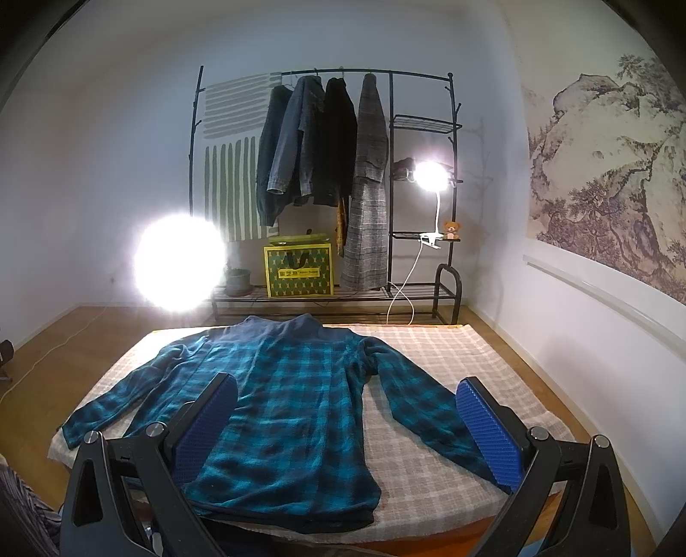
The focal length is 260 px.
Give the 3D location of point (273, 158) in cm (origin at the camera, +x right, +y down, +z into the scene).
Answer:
(-29.8, -59.7, 99.3)

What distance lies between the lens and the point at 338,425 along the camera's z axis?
42.3cm

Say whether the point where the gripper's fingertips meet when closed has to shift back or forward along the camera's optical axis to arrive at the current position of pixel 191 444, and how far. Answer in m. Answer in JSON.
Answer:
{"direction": "back", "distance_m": 0.060}

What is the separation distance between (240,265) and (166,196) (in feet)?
2.993

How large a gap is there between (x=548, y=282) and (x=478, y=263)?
78.0 centimetres

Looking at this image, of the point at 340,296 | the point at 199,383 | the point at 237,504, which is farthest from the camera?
the point at 340,296

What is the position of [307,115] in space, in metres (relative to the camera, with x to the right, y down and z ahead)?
(-0.150, -0.764, 0.913)

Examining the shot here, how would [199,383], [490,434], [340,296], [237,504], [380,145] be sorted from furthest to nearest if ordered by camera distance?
1. [340,296]
2. [380,145]
3. [199,383]
4. [237,504]
5. [490,434]

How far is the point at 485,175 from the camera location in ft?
4.810

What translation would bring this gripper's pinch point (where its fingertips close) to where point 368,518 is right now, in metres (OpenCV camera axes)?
(0.031, 0.247, 0.119)

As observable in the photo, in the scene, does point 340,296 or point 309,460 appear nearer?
point 309,460

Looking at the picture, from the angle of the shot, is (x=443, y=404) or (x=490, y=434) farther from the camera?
(x=443, y=404)

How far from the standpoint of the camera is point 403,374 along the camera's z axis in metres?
0.547

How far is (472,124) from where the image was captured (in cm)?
136.8

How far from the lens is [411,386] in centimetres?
51.2

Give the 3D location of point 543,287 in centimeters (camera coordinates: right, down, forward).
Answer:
(96.4, -4.9, 100.5)

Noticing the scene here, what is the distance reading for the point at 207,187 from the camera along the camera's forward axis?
1.222 metres

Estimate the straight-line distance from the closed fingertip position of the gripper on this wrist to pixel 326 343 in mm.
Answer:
593

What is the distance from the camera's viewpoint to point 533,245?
106.1 cm

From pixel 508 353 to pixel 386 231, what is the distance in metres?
0.945

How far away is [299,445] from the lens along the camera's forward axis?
386mm

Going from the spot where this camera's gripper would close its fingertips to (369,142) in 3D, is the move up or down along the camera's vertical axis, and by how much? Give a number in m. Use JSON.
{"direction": "up", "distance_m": 0.681}

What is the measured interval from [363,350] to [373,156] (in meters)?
0.799

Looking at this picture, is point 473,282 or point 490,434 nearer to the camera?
point 490,434

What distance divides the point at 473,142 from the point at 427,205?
622 millimetres

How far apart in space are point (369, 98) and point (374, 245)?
69.4 cm

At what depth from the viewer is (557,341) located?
885 millimetres
